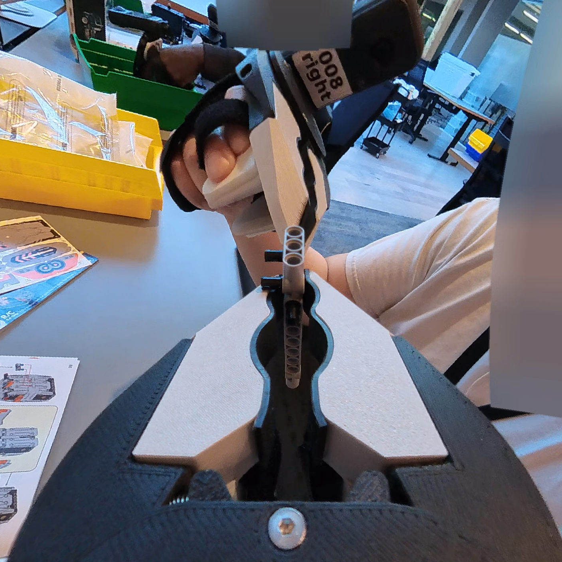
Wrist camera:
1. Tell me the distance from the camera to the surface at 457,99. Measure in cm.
503.8
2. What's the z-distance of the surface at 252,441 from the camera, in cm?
6.8
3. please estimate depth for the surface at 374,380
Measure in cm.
7.8
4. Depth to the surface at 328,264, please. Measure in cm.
46.5
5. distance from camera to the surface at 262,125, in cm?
16.1
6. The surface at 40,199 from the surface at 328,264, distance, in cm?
46.4
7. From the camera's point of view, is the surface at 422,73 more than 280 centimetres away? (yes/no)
yes
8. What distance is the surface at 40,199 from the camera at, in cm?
53.7
